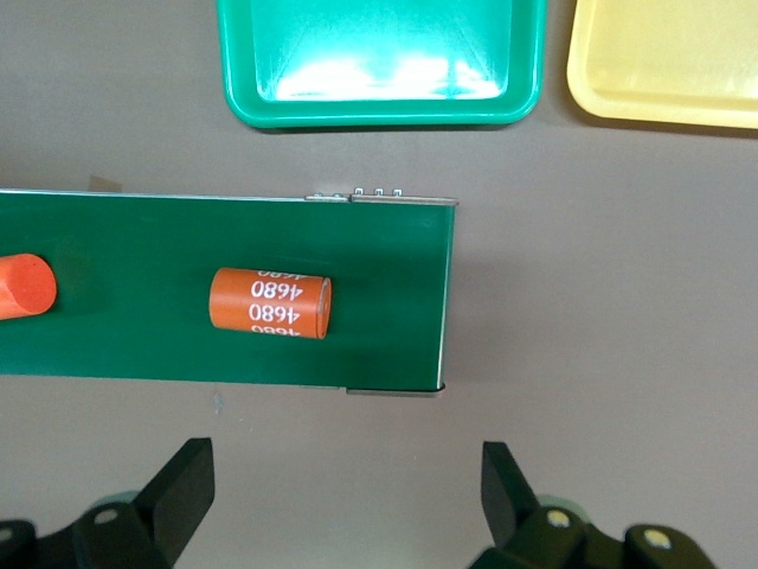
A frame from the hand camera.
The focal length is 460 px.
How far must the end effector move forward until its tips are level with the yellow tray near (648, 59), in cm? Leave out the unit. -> 23.3
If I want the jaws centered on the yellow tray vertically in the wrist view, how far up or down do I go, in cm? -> up: 22.0
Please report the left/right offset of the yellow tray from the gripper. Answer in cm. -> right: 23.1
